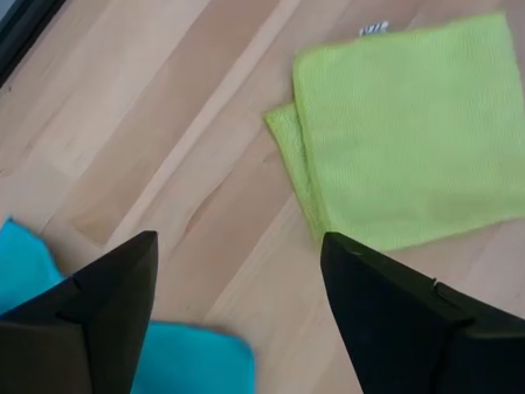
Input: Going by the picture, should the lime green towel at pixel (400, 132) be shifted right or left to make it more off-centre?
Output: Right.
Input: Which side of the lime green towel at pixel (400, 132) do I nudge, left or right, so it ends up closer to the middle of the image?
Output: Right.
